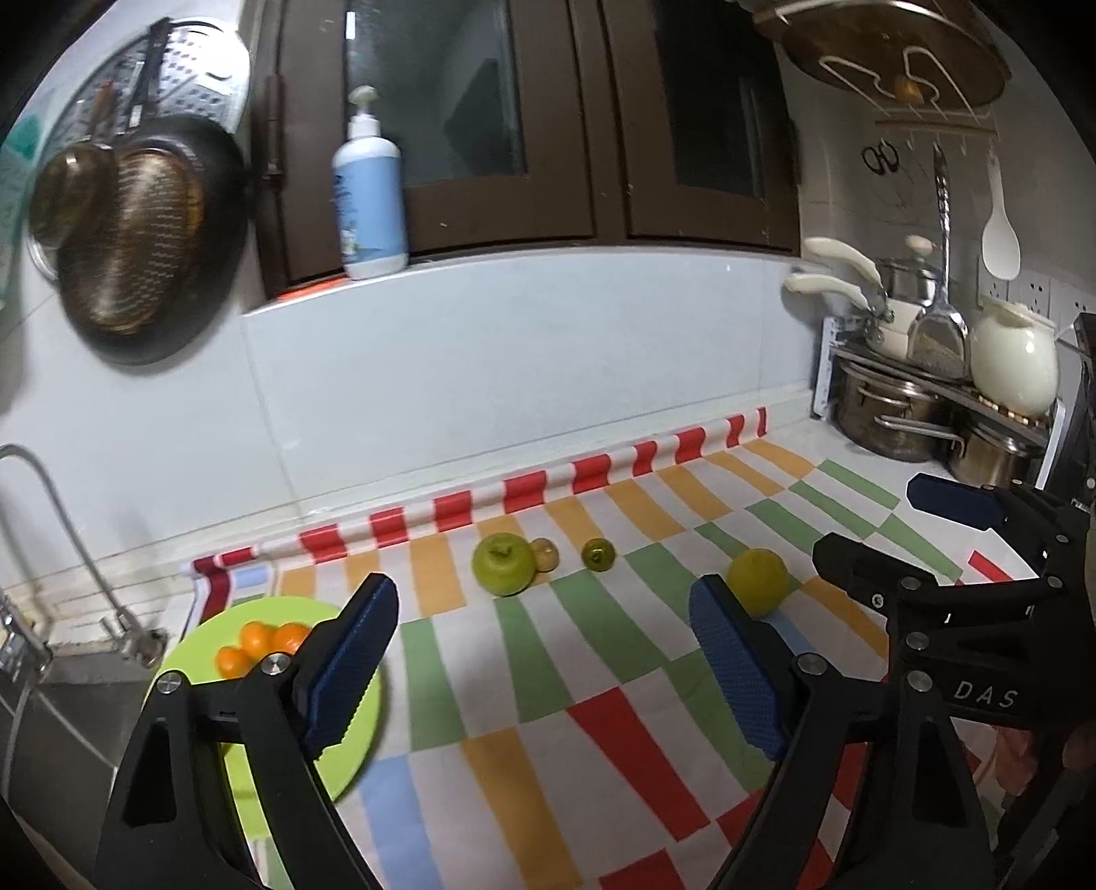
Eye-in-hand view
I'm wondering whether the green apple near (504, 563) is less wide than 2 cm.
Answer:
no
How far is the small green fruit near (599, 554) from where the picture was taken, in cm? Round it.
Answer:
33 cm
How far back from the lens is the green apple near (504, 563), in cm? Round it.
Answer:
31 cm
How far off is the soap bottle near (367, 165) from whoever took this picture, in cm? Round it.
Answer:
27 cm
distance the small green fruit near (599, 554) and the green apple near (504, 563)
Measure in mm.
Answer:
79 mm
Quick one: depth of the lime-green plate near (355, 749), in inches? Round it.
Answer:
7 in
